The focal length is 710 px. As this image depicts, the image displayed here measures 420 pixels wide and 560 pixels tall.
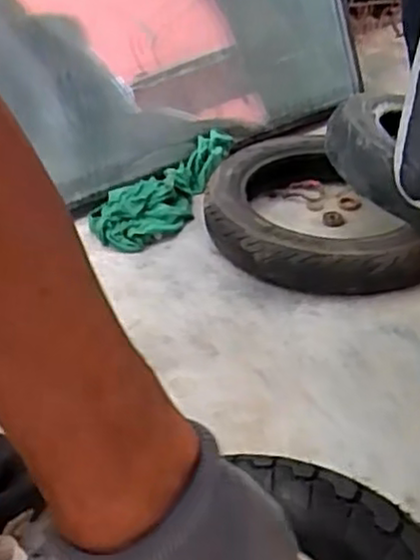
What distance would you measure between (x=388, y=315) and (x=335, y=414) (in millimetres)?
224

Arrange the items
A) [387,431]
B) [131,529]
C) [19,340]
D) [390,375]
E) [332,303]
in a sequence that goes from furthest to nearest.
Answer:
[332,303], [390,375], [387,431], [131,529], [19,340]

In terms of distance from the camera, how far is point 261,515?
292mm

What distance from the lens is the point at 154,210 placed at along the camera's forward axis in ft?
3.642

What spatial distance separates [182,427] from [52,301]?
0.243 feet

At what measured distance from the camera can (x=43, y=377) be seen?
0.745 ft

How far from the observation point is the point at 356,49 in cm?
165.9

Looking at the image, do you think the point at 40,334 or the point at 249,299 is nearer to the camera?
the point at 40,334

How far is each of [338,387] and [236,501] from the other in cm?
58.5

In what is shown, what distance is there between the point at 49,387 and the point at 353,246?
2.571 ft

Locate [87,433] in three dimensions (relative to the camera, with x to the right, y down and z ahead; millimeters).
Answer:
(-41, 51, 235)

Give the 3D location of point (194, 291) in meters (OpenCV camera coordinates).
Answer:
(-0.024, 0.016, 0.995)

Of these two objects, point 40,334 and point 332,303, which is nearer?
point 40,334

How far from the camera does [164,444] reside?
10.04 inches

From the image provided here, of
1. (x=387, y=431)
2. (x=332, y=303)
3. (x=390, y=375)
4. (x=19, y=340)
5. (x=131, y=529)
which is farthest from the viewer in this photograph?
(x=332, y=303)

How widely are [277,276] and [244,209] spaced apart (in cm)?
11.7

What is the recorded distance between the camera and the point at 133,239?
1064 millimetres

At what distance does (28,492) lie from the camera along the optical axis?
64.9 cm

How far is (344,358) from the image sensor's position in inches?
34.66

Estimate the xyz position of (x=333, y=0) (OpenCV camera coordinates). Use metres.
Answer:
(0.260, -0.595, 1.548)

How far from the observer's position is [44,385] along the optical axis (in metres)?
0.228

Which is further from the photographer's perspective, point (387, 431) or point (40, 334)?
point (387, 431)
